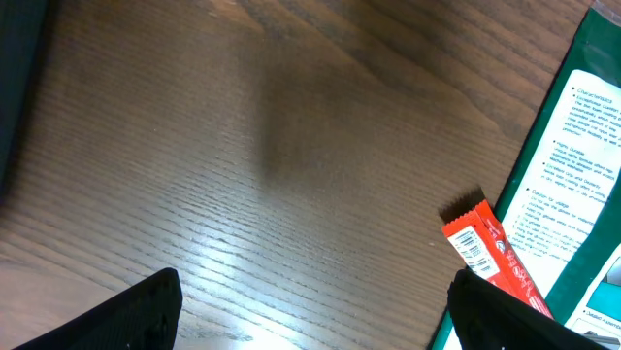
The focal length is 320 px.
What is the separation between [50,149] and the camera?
0.186 metres

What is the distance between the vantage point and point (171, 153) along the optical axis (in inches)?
7.47

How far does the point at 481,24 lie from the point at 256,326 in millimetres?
237

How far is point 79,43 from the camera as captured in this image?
0.180 m

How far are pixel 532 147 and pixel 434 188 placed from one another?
67 mm

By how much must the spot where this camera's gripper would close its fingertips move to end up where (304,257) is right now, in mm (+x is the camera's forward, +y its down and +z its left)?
(106, 18, 5)

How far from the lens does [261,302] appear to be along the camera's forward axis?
203mm

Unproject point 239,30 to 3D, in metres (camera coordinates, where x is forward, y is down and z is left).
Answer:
(0.184, -0.085, 0.044)

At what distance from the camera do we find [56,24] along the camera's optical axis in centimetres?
17.9

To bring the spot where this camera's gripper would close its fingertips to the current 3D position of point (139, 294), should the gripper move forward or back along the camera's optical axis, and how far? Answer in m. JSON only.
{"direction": "back", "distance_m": 0.018}

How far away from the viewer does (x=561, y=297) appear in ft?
0.663

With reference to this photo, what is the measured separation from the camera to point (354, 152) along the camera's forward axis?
0.196 meters

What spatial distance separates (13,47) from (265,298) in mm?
198

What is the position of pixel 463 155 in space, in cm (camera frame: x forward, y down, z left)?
(20.0, -1.3, -9.5)

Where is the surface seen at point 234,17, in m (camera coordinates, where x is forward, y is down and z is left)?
(0.184, -0.092, 0.047)

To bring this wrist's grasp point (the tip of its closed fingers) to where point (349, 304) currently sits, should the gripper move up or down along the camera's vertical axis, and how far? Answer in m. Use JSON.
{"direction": "down", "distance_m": 0.051}

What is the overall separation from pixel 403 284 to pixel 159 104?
0.623 ft

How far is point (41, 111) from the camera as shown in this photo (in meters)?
0.183

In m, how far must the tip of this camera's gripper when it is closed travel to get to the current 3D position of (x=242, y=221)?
0.111

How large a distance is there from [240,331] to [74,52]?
197 mm

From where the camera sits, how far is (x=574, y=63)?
0.194 m

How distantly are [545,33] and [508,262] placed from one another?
144 mm
